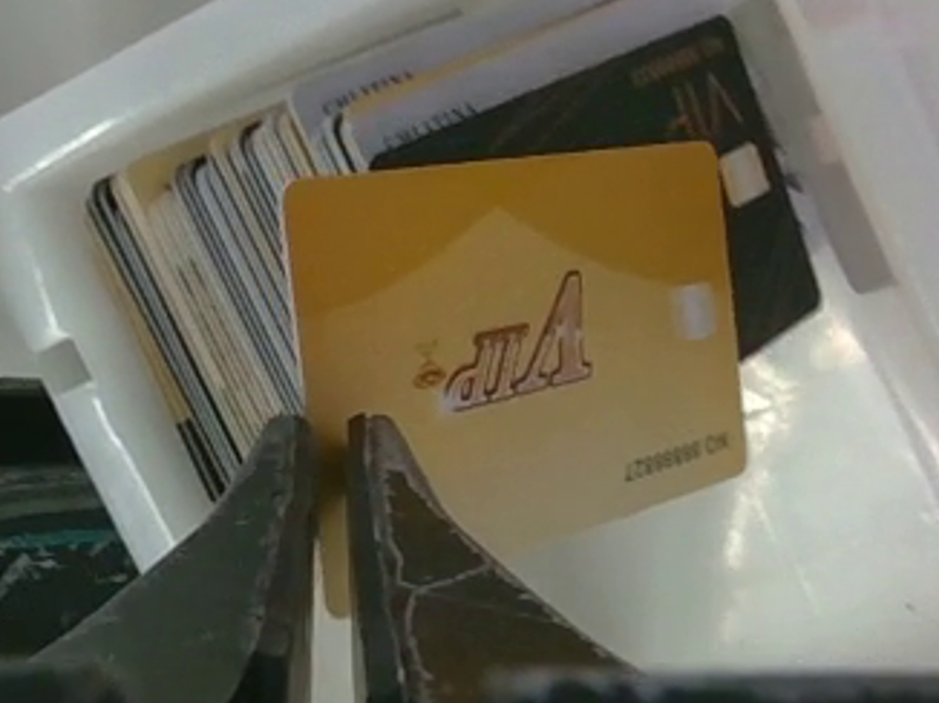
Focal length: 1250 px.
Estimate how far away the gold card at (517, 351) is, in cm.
16.0
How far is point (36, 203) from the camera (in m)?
0.17
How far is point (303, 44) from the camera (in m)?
0.17
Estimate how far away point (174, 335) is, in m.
0.18
